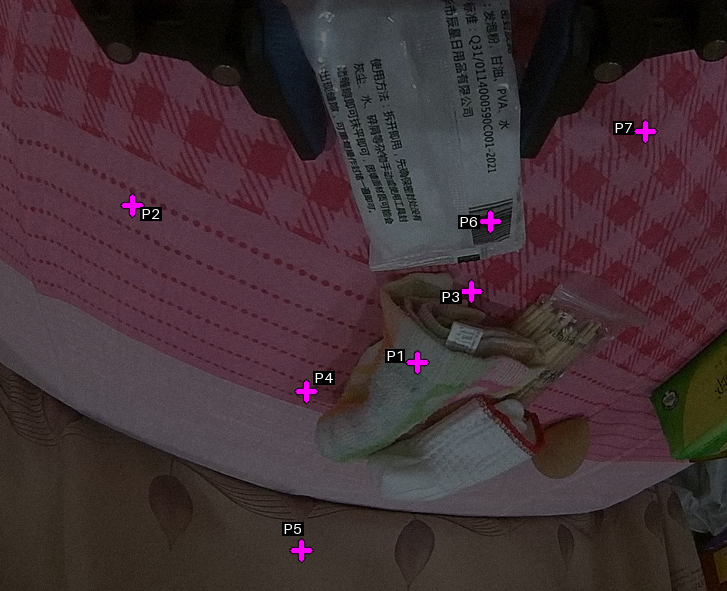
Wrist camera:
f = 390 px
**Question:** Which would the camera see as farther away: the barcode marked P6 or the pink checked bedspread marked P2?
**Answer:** pink checked bedspread

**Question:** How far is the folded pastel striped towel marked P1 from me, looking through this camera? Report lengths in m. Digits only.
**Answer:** 0.14

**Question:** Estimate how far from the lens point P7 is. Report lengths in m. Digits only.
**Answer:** 0.10

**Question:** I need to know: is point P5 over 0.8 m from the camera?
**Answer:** No.

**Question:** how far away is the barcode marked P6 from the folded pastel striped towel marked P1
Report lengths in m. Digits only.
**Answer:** 0.06

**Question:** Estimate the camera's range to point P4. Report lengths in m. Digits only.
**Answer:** 0.23

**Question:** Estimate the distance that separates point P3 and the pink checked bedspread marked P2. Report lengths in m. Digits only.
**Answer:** 0.15

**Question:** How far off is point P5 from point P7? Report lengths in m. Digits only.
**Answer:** 0.45

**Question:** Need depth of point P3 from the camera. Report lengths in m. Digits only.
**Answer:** 0.16

